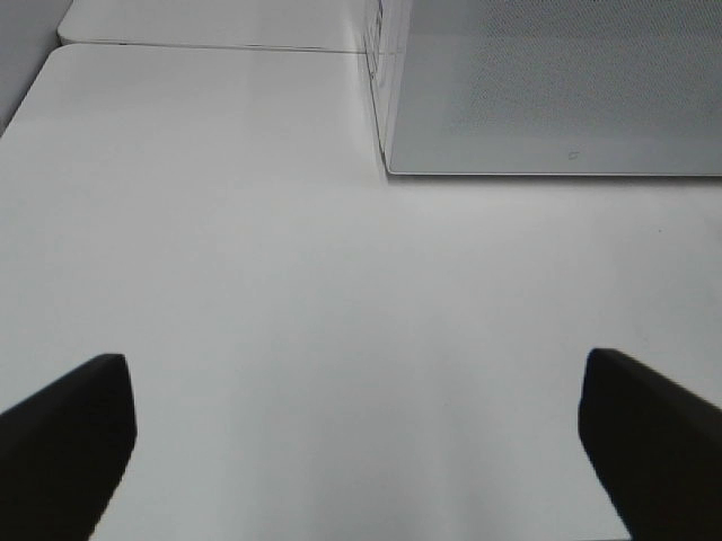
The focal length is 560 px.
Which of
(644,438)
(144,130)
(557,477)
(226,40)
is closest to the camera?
(644,438)

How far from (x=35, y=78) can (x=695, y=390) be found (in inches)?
26.59

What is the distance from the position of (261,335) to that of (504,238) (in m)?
0.217

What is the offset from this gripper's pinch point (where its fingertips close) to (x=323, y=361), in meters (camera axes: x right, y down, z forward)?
(-0.025, 0.048, 0.263)

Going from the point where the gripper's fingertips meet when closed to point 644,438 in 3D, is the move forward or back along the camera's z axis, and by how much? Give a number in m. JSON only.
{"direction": "back", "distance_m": 0.022}

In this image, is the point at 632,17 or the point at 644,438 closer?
the point at 644,438

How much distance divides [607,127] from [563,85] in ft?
0.214

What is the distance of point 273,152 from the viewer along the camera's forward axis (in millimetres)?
532

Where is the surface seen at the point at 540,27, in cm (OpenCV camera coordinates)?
(12.8, -15.4, 39.5)

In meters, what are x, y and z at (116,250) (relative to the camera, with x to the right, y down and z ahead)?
(-0.191, 0.004, 0.441)

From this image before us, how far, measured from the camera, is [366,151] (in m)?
0.540

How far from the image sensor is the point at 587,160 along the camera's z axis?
49.1cm

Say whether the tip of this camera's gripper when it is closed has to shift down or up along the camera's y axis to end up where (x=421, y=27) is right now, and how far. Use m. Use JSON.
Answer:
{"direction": "up", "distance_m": 0.187}

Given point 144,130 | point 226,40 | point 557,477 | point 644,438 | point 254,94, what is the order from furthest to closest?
point 226,40 → point 254,94 → point 144,130 → point 557,477 → point 644,438

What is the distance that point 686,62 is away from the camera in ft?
1.390

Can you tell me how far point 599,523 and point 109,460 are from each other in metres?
0.307

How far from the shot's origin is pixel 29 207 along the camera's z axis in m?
0.468

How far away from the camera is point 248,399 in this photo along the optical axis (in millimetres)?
362

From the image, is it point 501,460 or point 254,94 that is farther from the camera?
point 254,94

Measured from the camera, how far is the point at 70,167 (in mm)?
504

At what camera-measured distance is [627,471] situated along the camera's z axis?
0.343 feet

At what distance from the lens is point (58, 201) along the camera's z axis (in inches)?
18.68

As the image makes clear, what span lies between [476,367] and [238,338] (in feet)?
0.549

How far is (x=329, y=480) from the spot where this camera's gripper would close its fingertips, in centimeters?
23.5

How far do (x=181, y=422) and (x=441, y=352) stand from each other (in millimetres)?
179

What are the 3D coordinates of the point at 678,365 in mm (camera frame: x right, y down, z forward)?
(224, 84, 394)

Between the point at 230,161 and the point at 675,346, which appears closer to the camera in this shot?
the point at 675,346
